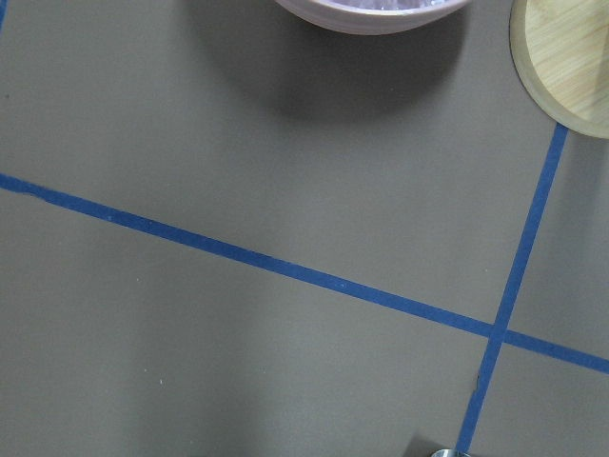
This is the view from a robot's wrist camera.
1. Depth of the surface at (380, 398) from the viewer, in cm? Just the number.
31.3
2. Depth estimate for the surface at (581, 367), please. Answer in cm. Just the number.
32.1
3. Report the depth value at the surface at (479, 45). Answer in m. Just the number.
0.318
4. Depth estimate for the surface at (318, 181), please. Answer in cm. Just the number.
31.2
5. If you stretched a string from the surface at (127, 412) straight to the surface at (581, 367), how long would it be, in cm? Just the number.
32.7
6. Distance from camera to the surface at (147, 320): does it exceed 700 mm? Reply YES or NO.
NO
